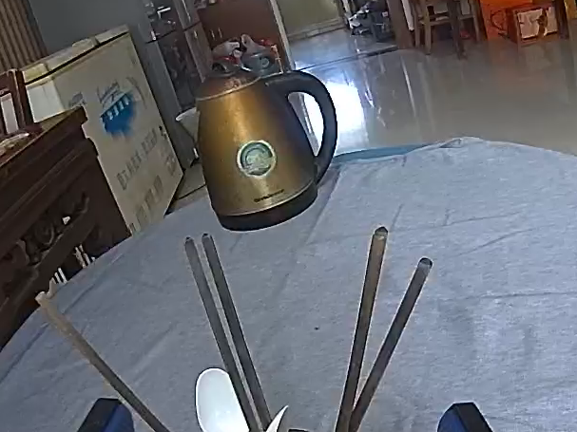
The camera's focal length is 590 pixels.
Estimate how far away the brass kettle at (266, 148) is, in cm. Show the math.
True size ≈ 20.8 cm
Edges: (265, 76), (269, 225)
Size in pixels = √((269 - 265)² + (225 - 76)²) = 149 px
Distance = focal length · true size / size in pixels = 590 · 20.8 / 149 = 82.4 cm
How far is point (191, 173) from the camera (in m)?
3.106
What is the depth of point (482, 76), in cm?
323.6
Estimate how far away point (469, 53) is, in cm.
375.4
